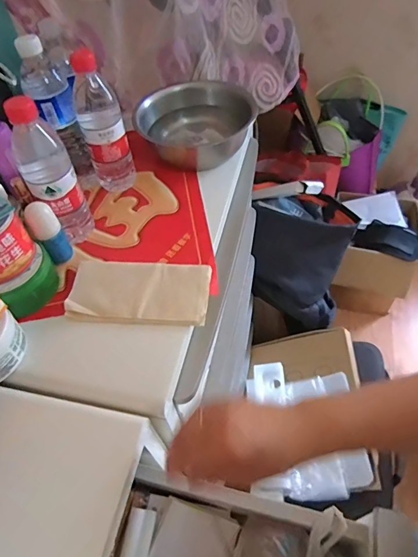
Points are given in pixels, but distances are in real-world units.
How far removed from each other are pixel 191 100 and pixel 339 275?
35.02 inches

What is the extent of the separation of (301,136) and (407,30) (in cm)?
50.4

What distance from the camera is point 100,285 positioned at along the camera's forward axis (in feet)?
1.679

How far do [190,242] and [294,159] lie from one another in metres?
0.984

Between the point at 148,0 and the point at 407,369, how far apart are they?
1431 mm

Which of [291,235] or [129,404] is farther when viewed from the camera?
[291,235]

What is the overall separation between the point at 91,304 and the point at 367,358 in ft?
3.043

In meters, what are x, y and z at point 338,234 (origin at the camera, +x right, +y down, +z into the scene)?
(0.364, -0.125, 1.094)

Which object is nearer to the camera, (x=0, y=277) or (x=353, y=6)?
(x=0, y=277)

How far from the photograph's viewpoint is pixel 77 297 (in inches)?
19.66

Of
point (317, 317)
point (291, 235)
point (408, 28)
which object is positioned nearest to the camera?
point (291, 235)

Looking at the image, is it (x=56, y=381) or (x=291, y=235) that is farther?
(x=291, y=235)

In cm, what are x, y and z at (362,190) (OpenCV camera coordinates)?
(60.0, -34.4, 152.0)

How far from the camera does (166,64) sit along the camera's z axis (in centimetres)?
66.4

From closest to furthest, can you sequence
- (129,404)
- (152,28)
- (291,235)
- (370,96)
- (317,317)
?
(129,404) < (152,28) < (291,235) < (317,317) < (370,96)

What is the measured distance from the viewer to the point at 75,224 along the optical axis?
0.594 meters

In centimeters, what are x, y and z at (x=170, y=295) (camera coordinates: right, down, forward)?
(-4.9, 2.1, 50.4)

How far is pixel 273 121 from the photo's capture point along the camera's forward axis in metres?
1.514

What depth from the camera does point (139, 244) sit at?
0.569 metres

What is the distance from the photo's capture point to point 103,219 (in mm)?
607

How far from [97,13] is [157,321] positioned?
0.433m

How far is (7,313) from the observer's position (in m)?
0.448

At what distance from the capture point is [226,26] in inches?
30.18
